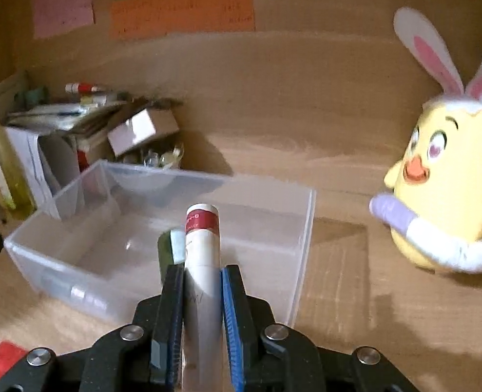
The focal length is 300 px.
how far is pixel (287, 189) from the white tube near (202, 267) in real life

Straight line: 18.6 centimetres.

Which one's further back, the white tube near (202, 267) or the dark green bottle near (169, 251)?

The dark green bottle is further.

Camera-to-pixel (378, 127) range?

About 34.7 centimetres from the camera.

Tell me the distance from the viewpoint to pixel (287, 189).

About 28.7 centimetres.

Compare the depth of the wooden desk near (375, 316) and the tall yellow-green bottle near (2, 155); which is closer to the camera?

The wooden desk is nearer.

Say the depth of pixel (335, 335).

Roughly 23.0 centimetres.

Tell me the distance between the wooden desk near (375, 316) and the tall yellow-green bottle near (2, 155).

approx 48.5 centimetres

